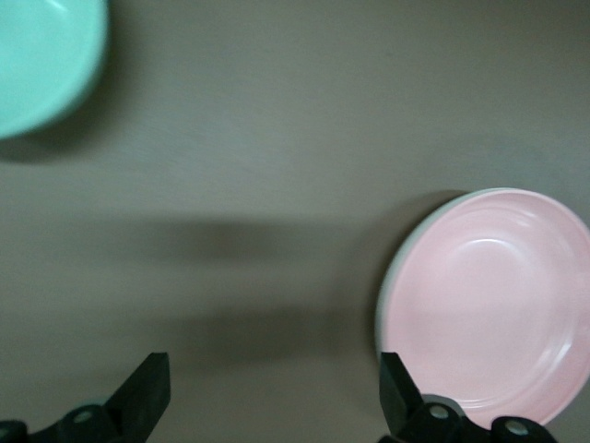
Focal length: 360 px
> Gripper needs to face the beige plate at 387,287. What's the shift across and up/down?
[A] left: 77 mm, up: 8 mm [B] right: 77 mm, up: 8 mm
[B] right: 77 mm, up: 8 mm
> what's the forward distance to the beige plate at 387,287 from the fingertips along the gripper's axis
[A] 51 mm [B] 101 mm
[B] 101 mm
